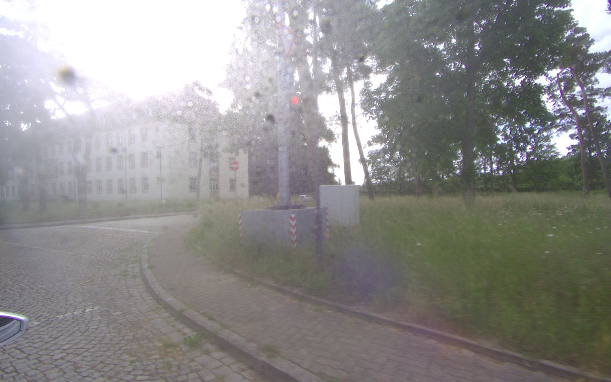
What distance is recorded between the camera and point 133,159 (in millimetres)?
47265

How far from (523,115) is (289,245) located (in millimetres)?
14308

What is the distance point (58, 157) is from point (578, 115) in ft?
266

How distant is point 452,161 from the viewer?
1757 centimetres

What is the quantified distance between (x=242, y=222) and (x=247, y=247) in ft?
1.85

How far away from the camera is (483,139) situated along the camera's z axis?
56.2ft

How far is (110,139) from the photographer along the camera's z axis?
50.0m

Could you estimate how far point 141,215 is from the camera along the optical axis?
23.4 meters

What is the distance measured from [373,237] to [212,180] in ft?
153

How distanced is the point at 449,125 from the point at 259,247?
47.3 feet

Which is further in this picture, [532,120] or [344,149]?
[344,149]

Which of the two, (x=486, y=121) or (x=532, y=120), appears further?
(x=486, y=121)

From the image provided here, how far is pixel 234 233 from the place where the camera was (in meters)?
6.45

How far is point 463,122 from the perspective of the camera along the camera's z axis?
589 inches

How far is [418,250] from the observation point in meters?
5.04

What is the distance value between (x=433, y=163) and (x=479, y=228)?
13.3 metres

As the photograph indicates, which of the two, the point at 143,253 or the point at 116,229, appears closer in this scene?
the point at 143,253

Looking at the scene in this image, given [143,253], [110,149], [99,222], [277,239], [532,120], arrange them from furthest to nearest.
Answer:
[110,149] > [99,222] > [532,120] > [143,253] > [277,239]

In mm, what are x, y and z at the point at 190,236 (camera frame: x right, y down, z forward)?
(-3780, 1236, 10236)

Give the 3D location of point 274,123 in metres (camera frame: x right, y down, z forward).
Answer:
(-0.70, -1.55, 6.93)

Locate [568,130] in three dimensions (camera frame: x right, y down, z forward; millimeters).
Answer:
(37401, -9111, 44545)

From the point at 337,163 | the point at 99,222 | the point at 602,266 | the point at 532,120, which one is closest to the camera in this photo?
the point at 602,266

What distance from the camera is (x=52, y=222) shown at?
1844cm
